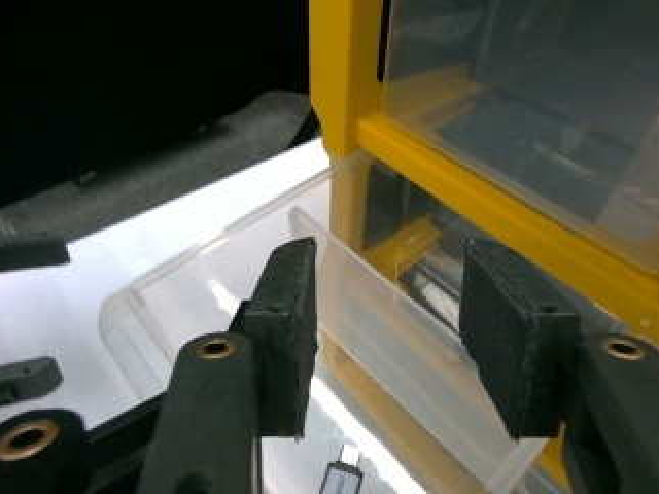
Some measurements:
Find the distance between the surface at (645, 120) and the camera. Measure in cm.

The surface at (645, 120) sits about 10.4 cm away.

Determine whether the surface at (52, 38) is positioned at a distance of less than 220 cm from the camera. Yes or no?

yes

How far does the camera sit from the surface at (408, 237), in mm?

Looks like 251 mm.

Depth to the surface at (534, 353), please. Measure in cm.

The surface at (534, 353) sits about 7.2 cm away.

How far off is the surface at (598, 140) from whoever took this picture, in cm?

Approximately 11.6 cm.

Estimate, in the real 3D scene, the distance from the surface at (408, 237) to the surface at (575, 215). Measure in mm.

Around 125 mm.

